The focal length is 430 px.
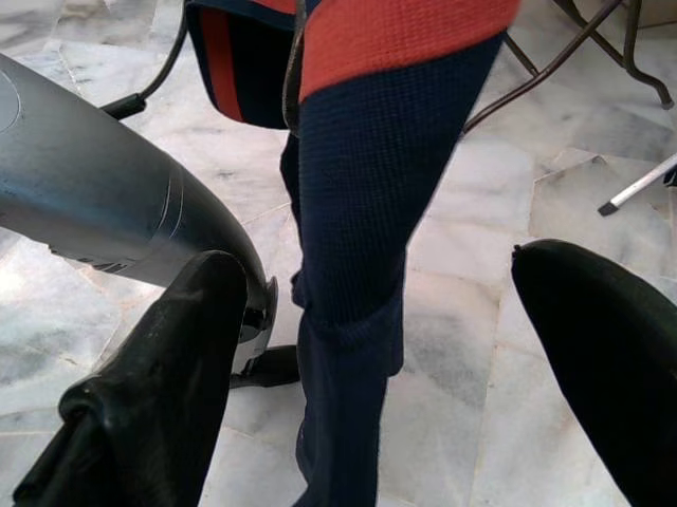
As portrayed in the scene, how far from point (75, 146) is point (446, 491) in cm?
66.7

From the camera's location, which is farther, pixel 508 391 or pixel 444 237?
pixel 444 237

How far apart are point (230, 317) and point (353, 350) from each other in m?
0.03

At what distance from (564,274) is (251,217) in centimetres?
85.8

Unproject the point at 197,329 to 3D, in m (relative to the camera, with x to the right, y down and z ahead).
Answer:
(-0.024, 0.013, 0.071)

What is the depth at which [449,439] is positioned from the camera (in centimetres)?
67.8

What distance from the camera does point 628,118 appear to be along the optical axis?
1.03 meters

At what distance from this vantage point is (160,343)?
0.215 ft

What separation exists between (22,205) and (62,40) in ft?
4.76

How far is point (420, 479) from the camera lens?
25.52 inches

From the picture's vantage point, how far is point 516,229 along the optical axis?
0.87 metres

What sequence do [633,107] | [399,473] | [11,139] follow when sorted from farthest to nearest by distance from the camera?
[633,107]
[399,473]
[11,139]

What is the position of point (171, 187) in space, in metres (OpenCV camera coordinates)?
(-0.108, -0.041, 0.274)

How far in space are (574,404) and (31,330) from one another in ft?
3.23

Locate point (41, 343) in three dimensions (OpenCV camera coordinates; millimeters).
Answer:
(-565, 178, 803)

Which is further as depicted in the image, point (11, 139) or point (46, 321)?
point (46, 321)

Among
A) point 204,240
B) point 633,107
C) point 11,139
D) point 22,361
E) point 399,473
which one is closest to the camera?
point 11,139

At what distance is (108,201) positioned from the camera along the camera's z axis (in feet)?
0.78

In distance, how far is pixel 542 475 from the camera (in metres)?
0.65

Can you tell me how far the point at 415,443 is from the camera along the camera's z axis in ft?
2.23

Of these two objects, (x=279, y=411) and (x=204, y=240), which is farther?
(x=279, y=411)

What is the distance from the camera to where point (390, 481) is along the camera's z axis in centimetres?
64.8

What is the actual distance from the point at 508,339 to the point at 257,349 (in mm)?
466
